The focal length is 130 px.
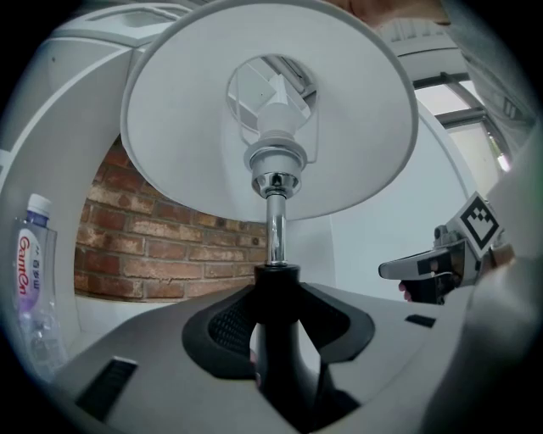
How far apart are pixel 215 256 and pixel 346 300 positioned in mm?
436

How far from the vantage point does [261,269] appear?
0.096 meters

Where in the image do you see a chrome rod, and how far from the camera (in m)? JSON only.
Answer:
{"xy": [276, 234], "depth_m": 0.103}

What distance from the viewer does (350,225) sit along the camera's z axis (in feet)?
1.541

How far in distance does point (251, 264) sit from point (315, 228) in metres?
0.304

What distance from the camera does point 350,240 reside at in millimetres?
456

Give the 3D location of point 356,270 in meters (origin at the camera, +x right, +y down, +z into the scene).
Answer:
(0.317, 0.198, 0.414)

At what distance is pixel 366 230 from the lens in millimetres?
432

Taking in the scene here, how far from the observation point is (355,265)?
420 mm

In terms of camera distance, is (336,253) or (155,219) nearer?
(155,219)

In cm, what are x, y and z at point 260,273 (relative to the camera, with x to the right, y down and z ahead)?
(-1.0, 4.3, 9.5)

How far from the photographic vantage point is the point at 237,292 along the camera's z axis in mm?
87

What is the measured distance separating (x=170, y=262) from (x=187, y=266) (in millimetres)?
56

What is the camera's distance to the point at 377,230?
40.6cm

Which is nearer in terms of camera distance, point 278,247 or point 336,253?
point 278,247

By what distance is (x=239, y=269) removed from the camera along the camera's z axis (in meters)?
0.475

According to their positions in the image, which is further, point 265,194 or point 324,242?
point 324,242

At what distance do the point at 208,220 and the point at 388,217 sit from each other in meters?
0.663

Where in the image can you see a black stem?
(279, 339)
